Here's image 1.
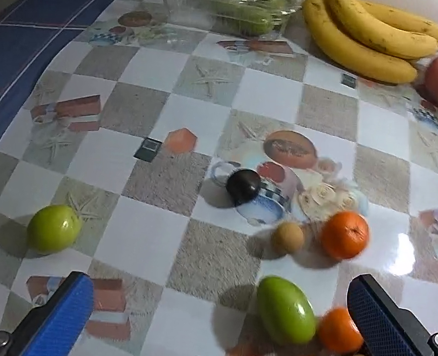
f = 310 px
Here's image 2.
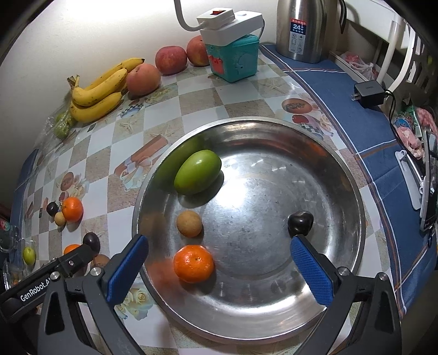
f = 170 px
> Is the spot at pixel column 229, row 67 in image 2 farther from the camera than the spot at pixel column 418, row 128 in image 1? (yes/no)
No
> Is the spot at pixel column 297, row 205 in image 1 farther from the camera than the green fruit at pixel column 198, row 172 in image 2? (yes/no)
Yes
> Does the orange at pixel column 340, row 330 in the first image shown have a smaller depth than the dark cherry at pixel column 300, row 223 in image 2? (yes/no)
No
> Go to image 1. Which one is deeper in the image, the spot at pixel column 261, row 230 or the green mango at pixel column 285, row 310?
The spot at pixel column 261, row 230
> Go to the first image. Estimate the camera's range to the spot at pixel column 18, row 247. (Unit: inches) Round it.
9 inches
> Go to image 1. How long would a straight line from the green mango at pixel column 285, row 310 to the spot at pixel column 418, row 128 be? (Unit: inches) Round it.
10 inches
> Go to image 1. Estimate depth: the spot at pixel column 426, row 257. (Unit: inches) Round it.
9 inches
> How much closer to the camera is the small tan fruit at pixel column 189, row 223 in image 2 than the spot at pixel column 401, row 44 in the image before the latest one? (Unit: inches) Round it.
5 inches
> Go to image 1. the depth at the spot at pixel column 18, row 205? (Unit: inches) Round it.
10 inches
